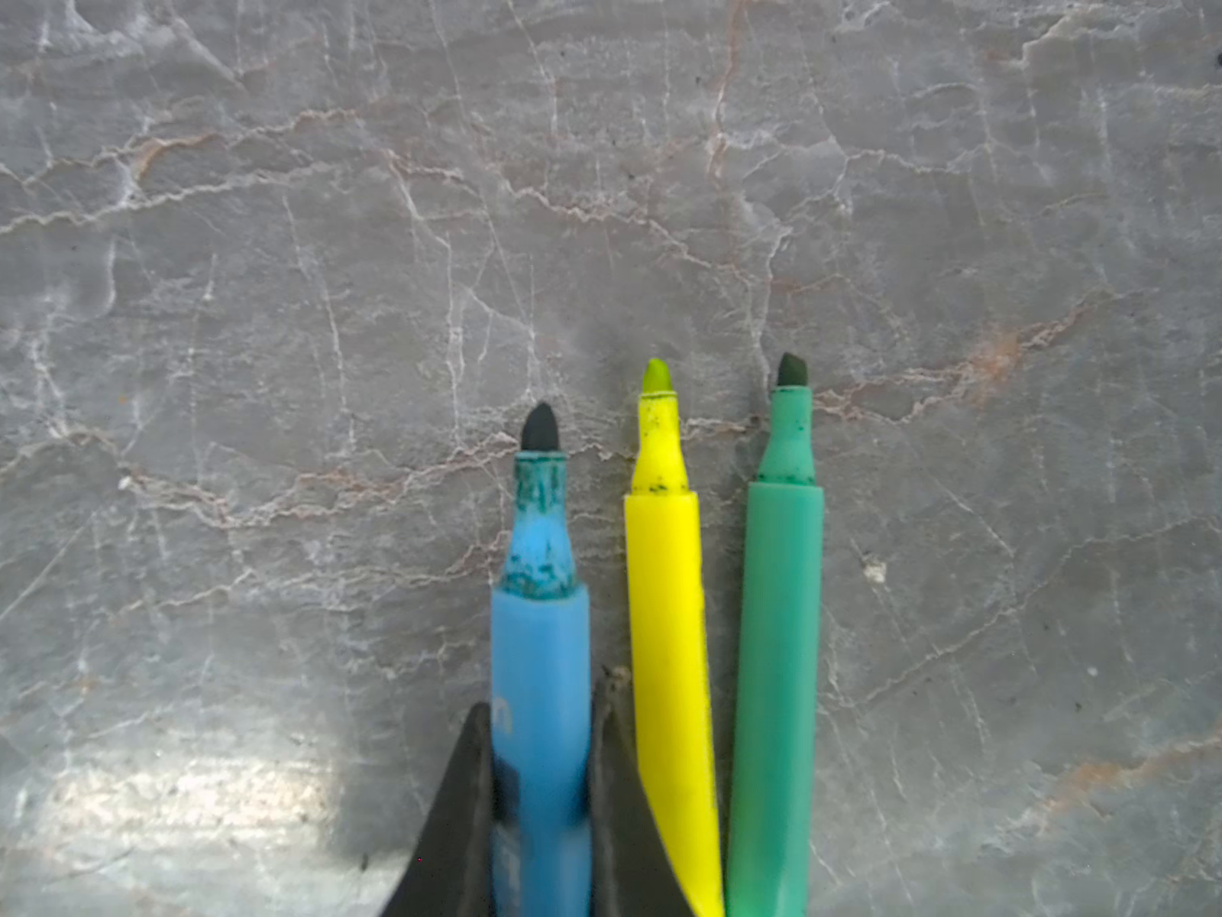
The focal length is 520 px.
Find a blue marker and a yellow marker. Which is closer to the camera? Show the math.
Blue marker: pixel (538, 600), depth ≈ 7.5 cm
Yellow marker: pixel (665, 552), depth ≈ 9.9 cm
Compare the depths: 7.5 < 9.9
Closer: blue marker
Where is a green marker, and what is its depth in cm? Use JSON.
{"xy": [767, 876], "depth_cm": 10.1}
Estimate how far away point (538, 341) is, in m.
0.111
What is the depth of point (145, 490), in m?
0.100
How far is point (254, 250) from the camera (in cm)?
10.4
